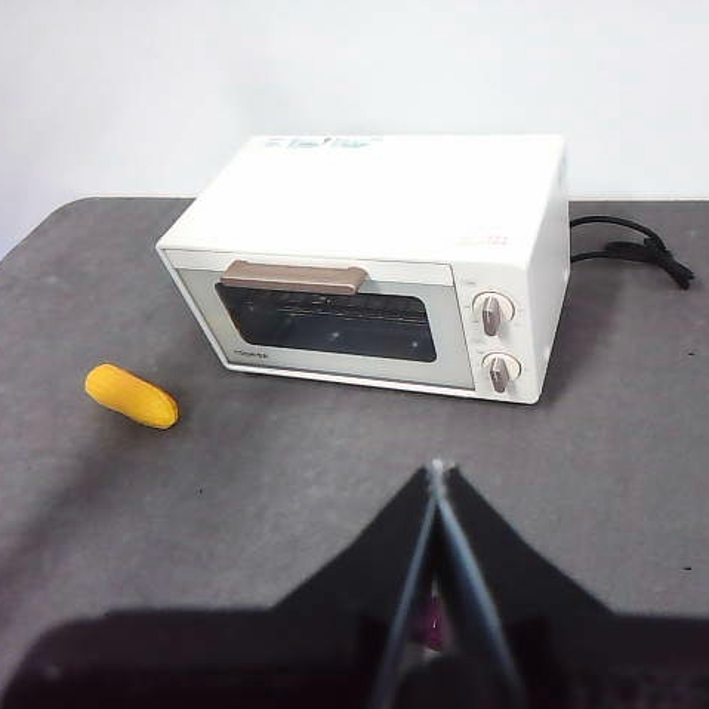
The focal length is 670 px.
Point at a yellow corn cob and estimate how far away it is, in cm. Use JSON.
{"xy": [116, 388], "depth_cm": 73.9}
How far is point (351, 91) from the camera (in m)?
0.895
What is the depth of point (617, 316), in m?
0.764
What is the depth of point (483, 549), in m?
0.094
